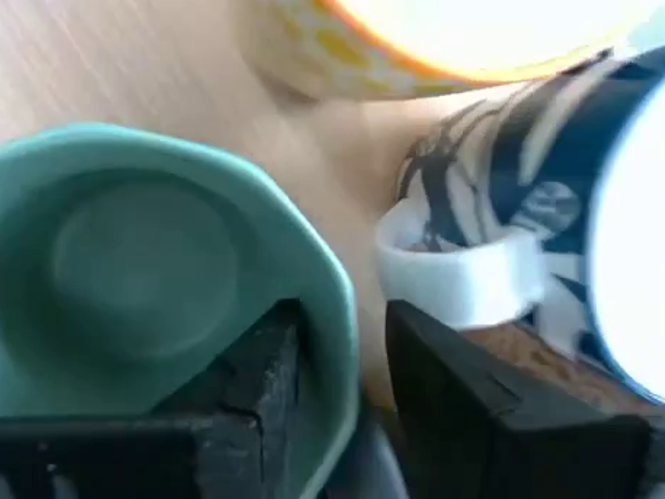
- up-down alignment to the dark patterned mug located at column 591, row 194, tool frame (millimeters; count up as positive): 31
- the green mug located at column 104, row 280 L/R of the fingertips: left
- the yellow-speckled mug located at column 418, row 34 offset left or right of the fingertips (millimeters; count right as positive): 7
- the dark patterned mug located at column 591, row 194 offset from gripper (L/R) (millimeters; use signs: + is right): 45
- in-hand camera vertical offset from the gripper axis to the yellow-speckled mug located at column 418, row 34 (millimeters; use signs: + is up): 60
